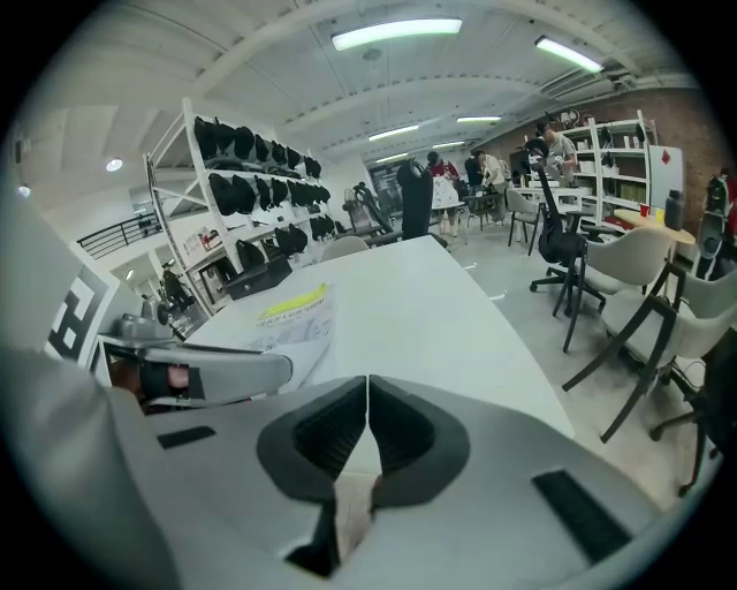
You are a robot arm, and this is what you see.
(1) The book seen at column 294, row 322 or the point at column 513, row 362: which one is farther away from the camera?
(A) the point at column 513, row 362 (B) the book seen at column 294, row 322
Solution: B
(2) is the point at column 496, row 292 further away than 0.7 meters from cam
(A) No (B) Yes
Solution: B
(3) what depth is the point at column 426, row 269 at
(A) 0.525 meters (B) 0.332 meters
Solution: B
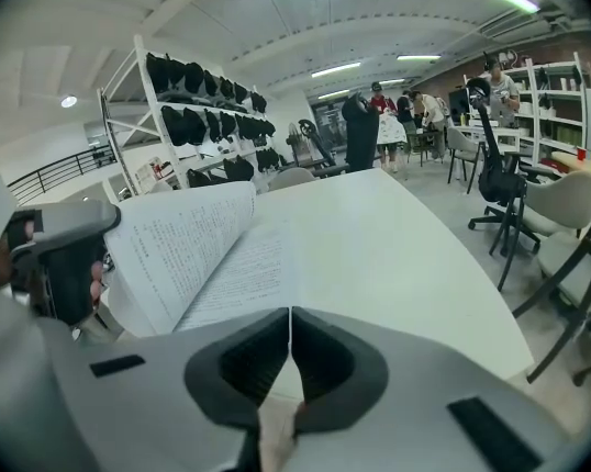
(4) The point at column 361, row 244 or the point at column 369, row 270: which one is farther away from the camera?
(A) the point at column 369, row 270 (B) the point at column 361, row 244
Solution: B
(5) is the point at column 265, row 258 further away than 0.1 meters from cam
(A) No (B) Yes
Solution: B
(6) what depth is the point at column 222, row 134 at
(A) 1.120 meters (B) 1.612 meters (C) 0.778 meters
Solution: A
